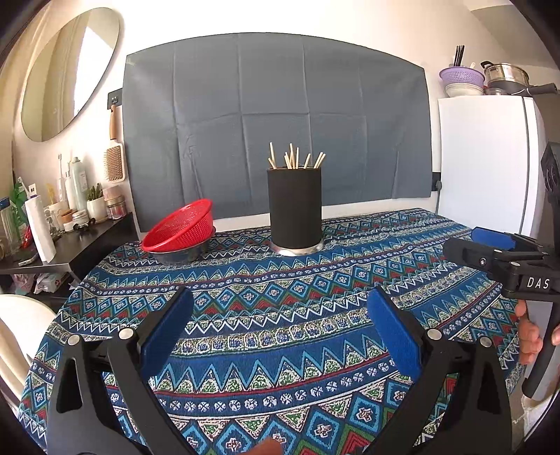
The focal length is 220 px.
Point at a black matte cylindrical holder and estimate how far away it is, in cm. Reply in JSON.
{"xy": [294, 190], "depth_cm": 38.0}
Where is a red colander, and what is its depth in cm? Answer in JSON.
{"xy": [197, 226], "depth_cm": 37.3}
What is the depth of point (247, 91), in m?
0.54
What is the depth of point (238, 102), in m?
0.55
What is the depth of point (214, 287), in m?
0.33
